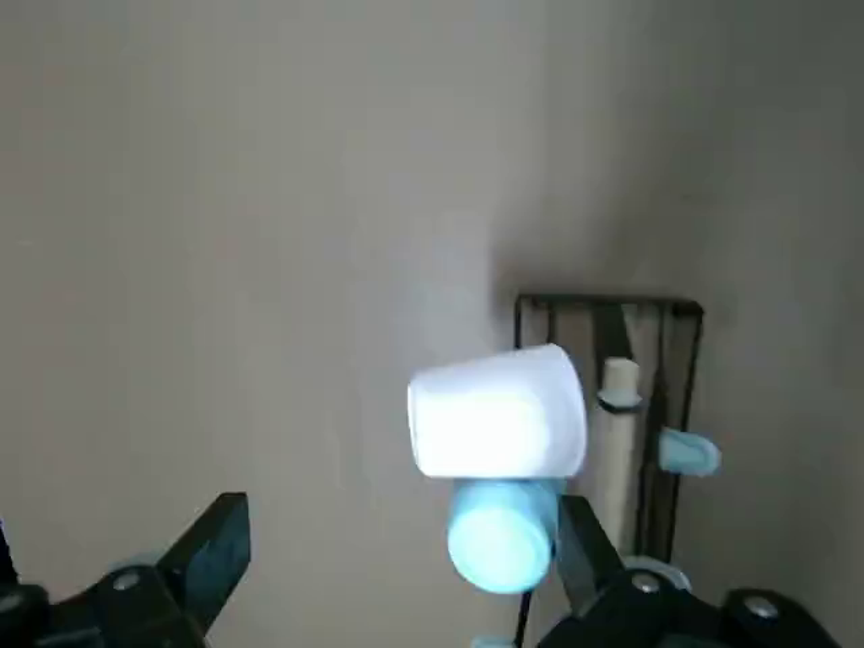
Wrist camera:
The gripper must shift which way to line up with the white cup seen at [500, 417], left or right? right
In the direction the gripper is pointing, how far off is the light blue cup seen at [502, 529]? ~11.9 cm
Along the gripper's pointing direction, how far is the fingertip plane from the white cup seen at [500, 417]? ~11.2 cm
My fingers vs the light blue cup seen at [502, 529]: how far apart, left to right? right: 4.3 cm
